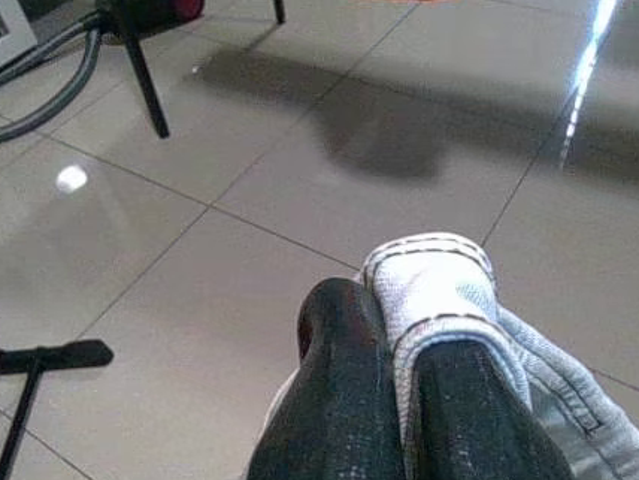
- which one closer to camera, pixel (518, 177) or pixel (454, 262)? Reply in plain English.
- Looks like pixel (454, 262).
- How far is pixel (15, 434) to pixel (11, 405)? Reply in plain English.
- Roughly 5.9 cm.
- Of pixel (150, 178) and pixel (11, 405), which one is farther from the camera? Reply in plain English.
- It's pixel (150, 178).
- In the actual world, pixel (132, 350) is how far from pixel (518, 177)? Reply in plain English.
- Straight line: 75.2 cm.
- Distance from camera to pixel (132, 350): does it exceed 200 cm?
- no
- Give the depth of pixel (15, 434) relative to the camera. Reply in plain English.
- It's about 92.6 cm away.
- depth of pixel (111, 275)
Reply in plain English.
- Its depth is about 110.4 cm.
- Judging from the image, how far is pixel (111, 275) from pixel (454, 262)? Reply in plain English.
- approx 108.9 cm
